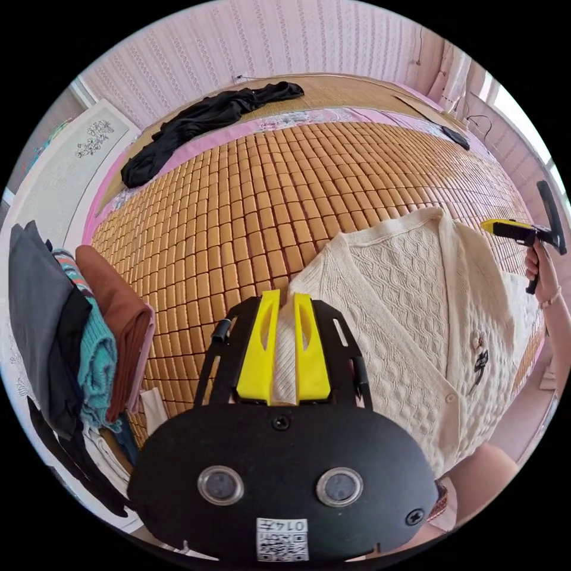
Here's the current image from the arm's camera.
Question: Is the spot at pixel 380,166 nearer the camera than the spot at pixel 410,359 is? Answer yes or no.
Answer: no

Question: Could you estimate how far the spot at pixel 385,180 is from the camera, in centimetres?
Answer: 25.0 centimetres

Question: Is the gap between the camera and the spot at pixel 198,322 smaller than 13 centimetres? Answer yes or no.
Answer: no

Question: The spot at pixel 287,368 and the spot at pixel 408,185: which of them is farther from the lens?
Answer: the spot at pixel 408,185

